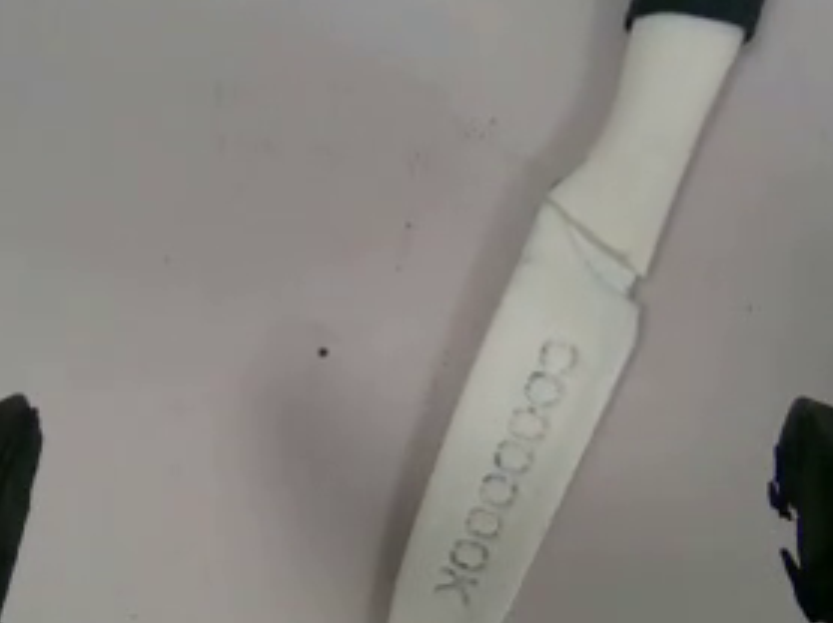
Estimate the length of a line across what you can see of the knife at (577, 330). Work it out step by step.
True size ~ 2.7 cm
Edge pixels: (502, 299), (635, 355)
Size in the image = sqrt((635 - 502)**2 + (355 - 299)**2) = 144 px
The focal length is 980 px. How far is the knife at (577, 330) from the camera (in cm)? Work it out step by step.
Distance from the camera = focal length * true size / size in the image = 980 * 2.7 / 144 = 18.4 cm
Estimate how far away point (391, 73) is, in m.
0.18
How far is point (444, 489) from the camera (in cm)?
18.5
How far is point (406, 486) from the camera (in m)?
0.19
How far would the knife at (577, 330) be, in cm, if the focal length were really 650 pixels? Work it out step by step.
Distance from the camera = focal length * true size / size in the image = 650 * 2.7 / 144 = 12.2 cm
